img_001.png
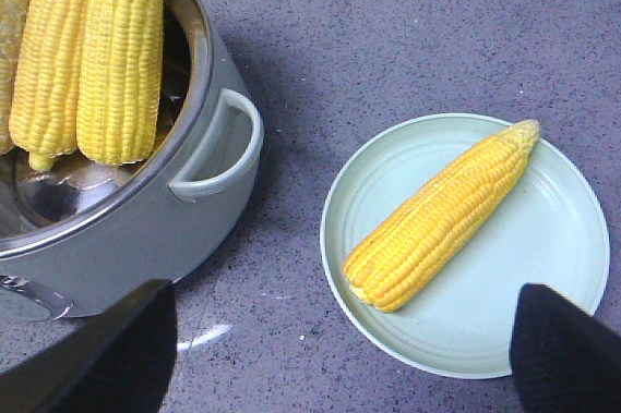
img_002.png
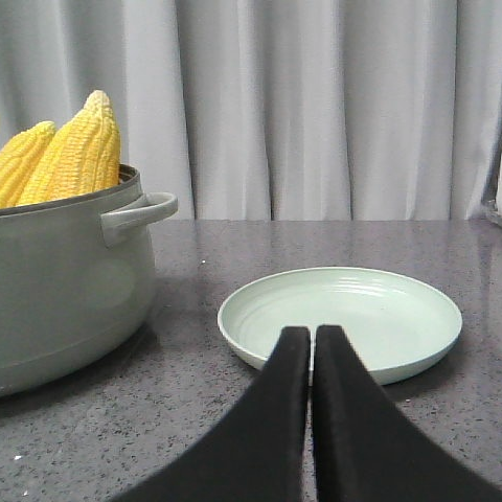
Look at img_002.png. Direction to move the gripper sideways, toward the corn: left.
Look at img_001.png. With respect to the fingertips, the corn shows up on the right side of the frame.
